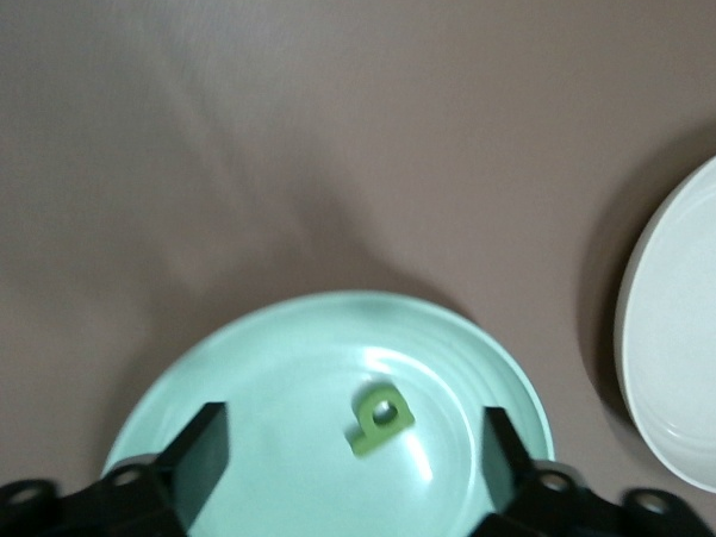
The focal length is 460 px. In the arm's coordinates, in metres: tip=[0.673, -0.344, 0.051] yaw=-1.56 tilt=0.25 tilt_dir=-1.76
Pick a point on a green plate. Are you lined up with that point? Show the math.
Green plate: at (355, 393)
Going straight down, the gripper lands at: (336, 377)
Error right in the image: about 0.009 m
Error up in the image: about -0.009 m
Image right, in the arm's axes = (cos(yaw), sin(yaw)) = (cos(-1.56), sin(-1.56)) = (0.011, -1.000)
Image up, in the arm's axes = (-sin(yaw), cos(yaw)) = (1.000, 0.011)
Move = error right * image right + error up * image up = 0.009 * (0.011, -1.000) + (-0.009) * (1.000, 0.011) = (-0.009, -0.009) m
New position = tip + move = (0.673, -0.344) + (-0.009, -0.009) = (0.664, -0.353) m
Distance to move = sqrt((-0.009)^2 + (-0.009)^2) = 0.013 m
Lined up (within 0.02 m)? 0.013 < 0.02, so yes
